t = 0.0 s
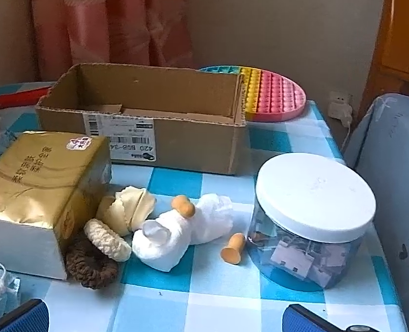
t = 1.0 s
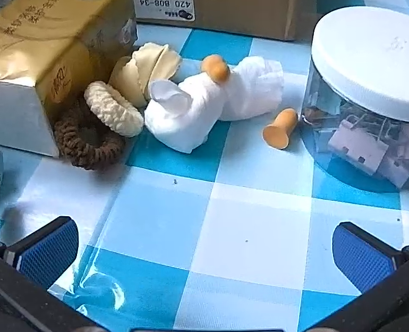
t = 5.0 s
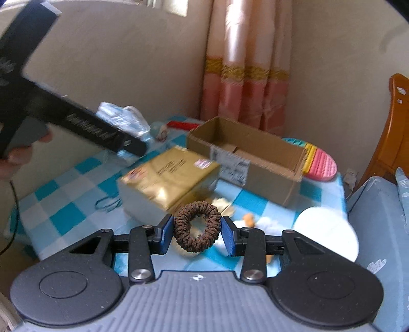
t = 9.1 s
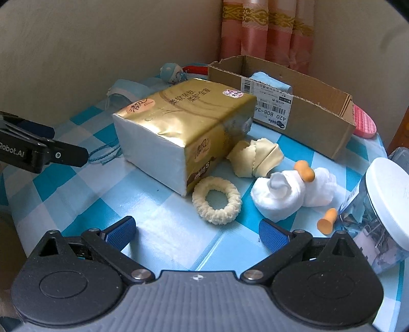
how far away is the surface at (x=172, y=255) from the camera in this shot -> 14 centimeters.
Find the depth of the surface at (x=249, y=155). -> 17 centimeters.
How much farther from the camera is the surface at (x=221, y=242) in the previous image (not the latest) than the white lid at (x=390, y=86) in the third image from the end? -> 5 centimeters.
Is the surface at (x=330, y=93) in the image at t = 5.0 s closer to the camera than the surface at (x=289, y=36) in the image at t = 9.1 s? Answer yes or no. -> No.
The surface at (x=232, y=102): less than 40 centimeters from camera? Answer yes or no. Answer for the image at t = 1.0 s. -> Yes.
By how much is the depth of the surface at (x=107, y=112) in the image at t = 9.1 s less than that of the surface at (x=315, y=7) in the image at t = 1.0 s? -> 7 centimeters.
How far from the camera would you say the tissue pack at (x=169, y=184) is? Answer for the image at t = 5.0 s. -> 25 centimeters.
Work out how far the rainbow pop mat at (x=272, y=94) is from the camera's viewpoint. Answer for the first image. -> 58 centimeters.
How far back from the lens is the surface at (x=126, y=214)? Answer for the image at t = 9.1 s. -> 16 centimeters.
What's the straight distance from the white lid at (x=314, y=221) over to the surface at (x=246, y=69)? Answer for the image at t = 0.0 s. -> 47 centimeters.
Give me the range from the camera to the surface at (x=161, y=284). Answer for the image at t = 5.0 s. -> 5 centimeters.
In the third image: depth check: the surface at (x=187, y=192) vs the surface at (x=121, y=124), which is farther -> The surface at (x=187, y=192).
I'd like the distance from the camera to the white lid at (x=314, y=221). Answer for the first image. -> 25 centimeters.
